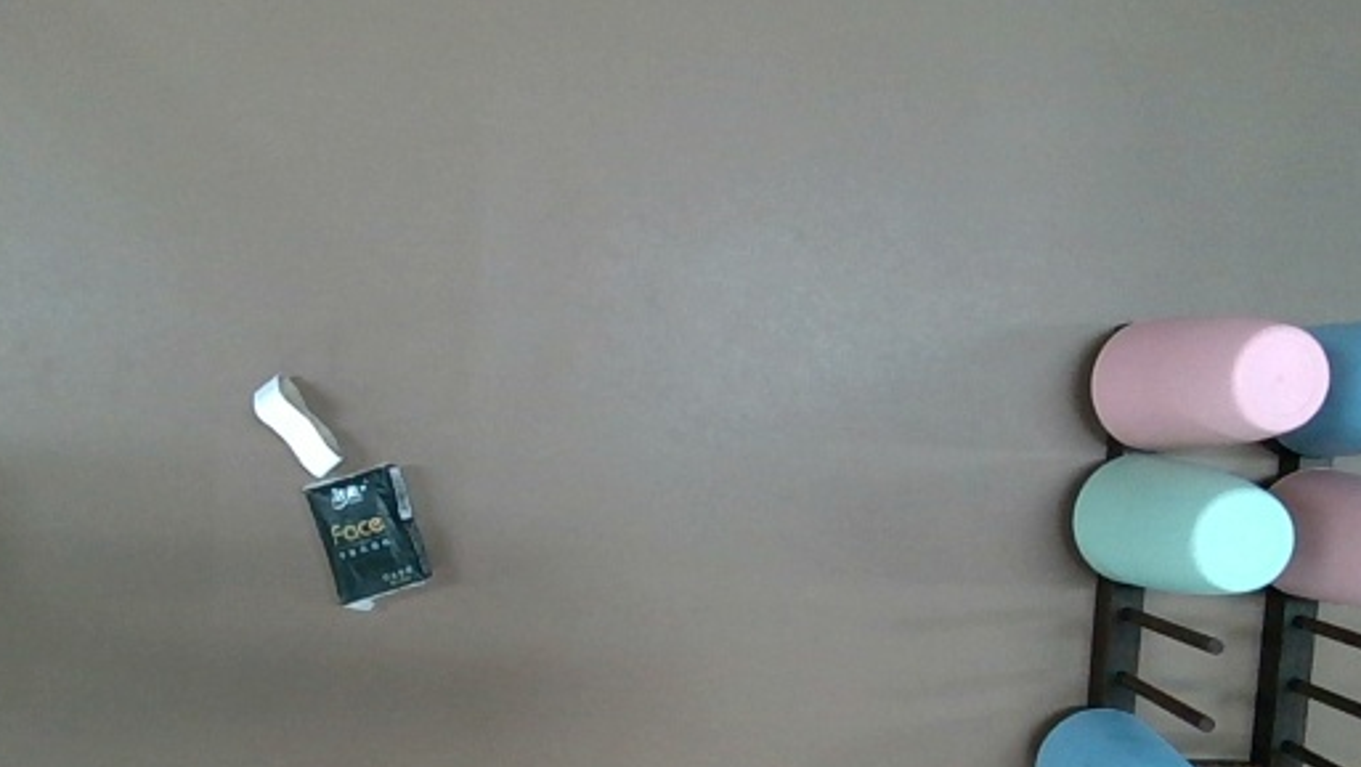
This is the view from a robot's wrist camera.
Quick check: width of the small black packet?
a) 11.2 cm
b) 5.3 cm
b
Estimate the camera's range to the small black packet.
a) 12.9 cm
b) 27.9 cm
c) 60.2 cm
d) 129.9 cm
c
What distance separates the tiny white oblong scrap seen at (279, 404) from the small black packet seen at (362, 510)?
a) 7.9 cm
b) 0.9 cm
c) 1.9 cm
d) 3.9 cm
a
